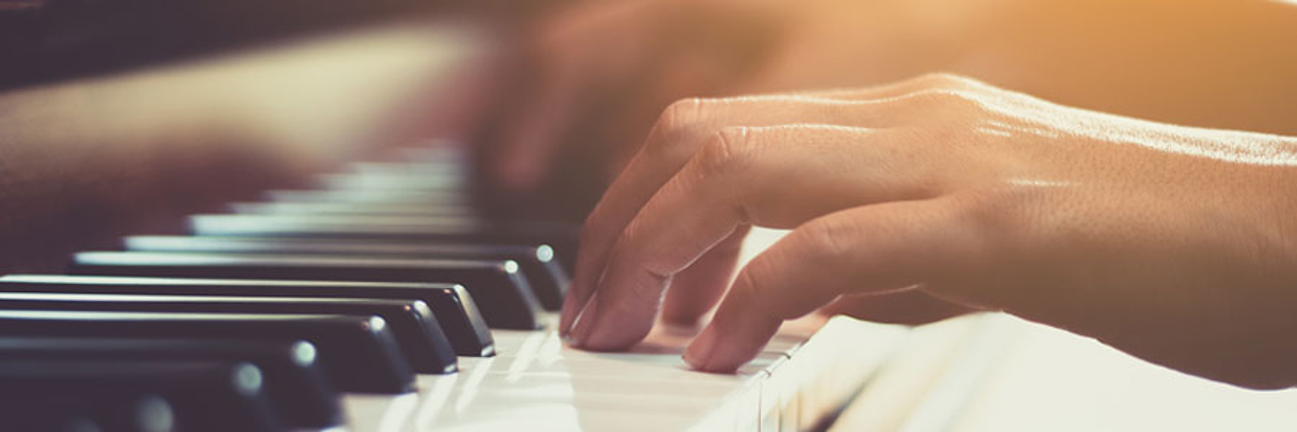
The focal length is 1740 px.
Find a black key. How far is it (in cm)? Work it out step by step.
Pixel: (471, 274)
Opposite edges: (78, 257), (532, 295)
Span in the image = sqrt((532 - 78)^2 + (295 - 257)^2) = 456 px
True span ≈ 9.2 cm
Depth = focal length * true span / span in the image = 1740 * 9.2 / 456 = 35.1 cm
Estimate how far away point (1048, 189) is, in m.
0.32
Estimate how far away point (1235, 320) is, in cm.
33.2
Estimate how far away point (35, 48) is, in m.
0.33
